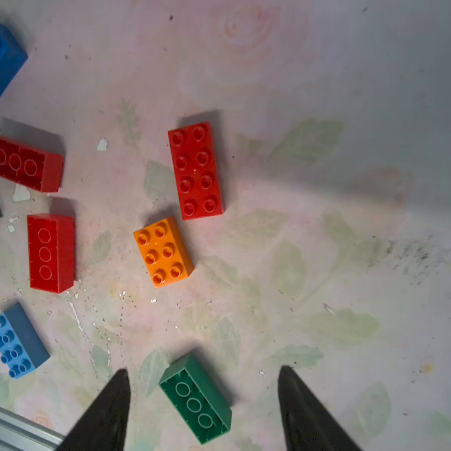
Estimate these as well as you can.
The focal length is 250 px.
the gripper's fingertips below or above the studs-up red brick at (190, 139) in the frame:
below
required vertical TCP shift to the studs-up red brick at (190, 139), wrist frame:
up by 6.1 cm
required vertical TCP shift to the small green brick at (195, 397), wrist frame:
down by 12.6 cm
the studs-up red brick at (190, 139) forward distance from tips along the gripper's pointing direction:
13.7 cm
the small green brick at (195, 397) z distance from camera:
21.7 cm
